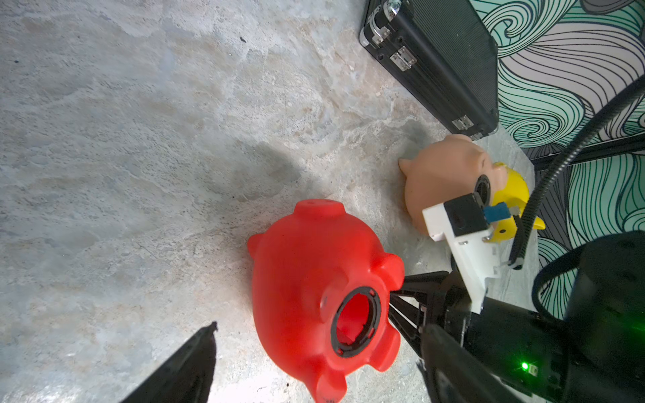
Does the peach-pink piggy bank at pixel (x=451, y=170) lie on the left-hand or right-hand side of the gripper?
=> right
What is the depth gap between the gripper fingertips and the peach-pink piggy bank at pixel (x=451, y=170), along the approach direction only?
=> around 19.4 cm
